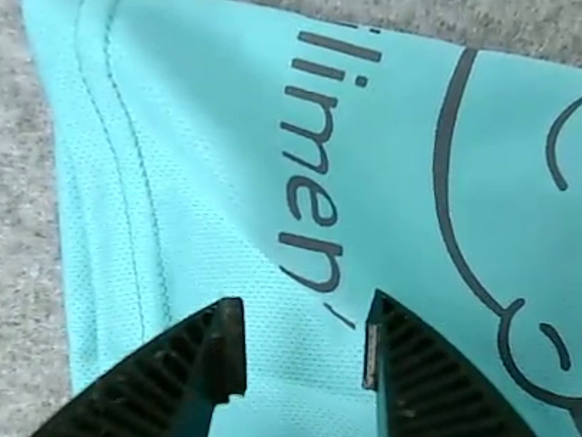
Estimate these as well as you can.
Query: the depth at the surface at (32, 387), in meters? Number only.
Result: 0.17
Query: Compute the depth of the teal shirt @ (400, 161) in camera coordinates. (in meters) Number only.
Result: 0.15
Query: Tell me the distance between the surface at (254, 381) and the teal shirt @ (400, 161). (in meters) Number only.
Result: 0.06
